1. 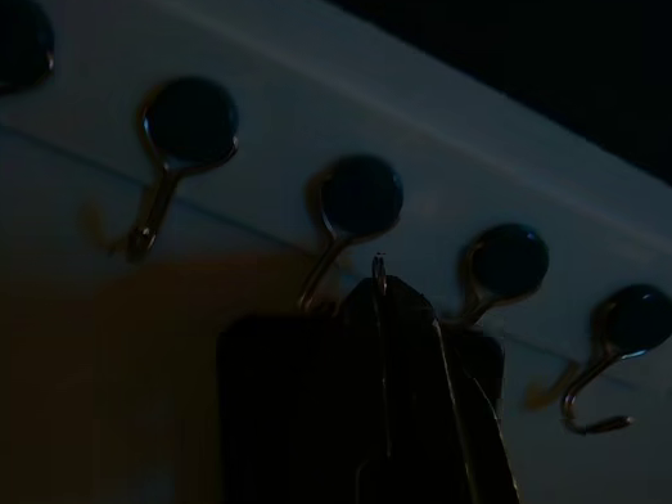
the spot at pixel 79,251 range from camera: 0.119m
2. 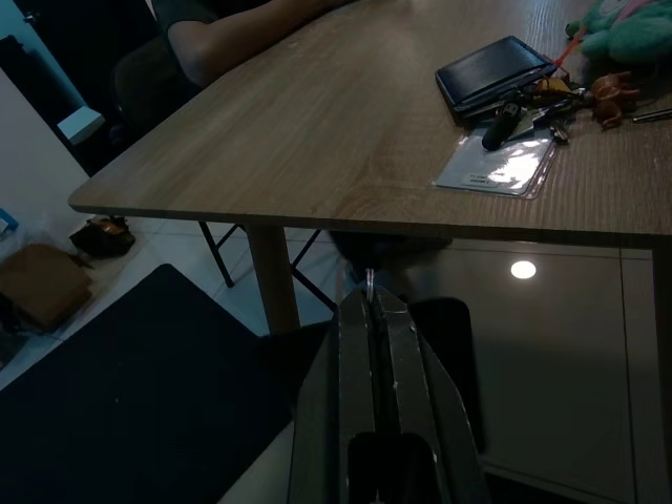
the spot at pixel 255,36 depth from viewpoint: 0.629m
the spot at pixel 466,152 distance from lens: 0.272m
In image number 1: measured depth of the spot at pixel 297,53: 0.117m
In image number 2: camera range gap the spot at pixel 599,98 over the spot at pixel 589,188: 0.041m
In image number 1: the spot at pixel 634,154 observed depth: 0.135m
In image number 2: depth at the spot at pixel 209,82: 0.613m
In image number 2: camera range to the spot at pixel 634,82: 0.266m
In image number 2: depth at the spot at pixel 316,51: 0.553m
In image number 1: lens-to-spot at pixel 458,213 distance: 0.128m
